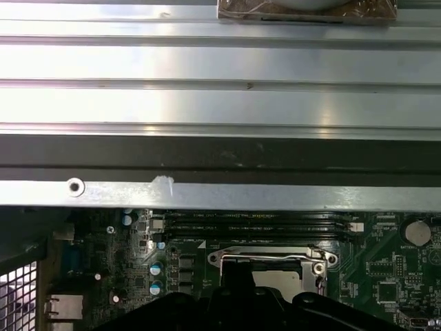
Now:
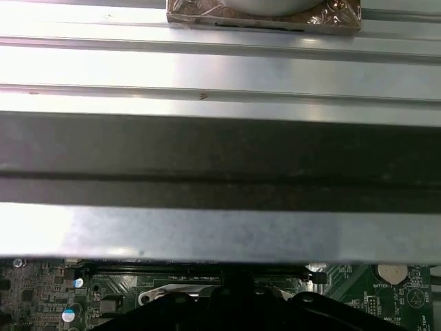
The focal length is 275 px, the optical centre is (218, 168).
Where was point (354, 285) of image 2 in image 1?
[384, 247]
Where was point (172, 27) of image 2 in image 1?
[222, 22]
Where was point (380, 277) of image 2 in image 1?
[406, 240]
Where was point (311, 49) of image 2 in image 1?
[349, 39]
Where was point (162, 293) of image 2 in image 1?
[227, 253]
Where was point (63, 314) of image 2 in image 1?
[151, 269]
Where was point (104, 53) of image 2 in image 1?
[162, 49]
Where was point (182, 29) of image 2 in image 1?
[231, 25]
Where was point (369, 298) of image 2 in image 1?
[397, 257]
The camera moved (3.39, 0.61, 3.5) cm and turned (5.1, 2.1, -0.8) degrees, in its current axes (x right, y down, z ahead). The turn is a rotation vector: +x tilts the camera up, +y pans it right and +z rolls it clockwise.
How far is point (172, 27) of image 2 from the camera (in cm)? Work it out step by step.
Same point in image 1: (222, 22)
Lens distortion: small
With the camera's turn undone = (222, 22) rotated by (-5.1, -2.1, 0.8) degrees = (214, 52)
Shift in x = 214 - 172 = 42 px
Pixels from centre = 214 - 218 = -4 px
Depth = (focal length * move right - pixels from centre * move ahead) / shift = (275 * 3.39 - (-4) * 3.5) / 42 = (932.25 - (-14)) / 42 = 946.25 / 42 = 22.5 cm
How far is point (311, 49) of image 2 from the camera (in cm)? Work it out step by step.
Same point in image 1: (349, 39)
Lens distortion: small
With the camera's turn undone = (349, 39) rotated by (-5.1, -2.1, 0.8) degrees = (334, 71)
Shift in x = 334 - 311 = 23 px
Pixels from centre = 334 - 218 = 116 px
Depth = (focal length * move right - pixels from centre * move ahead) / shift = (275 * 3.39 - 116 * 3.5) / 23 = (932.25 - 406) / 23 = 526.25 / 23 = 22.9 cm
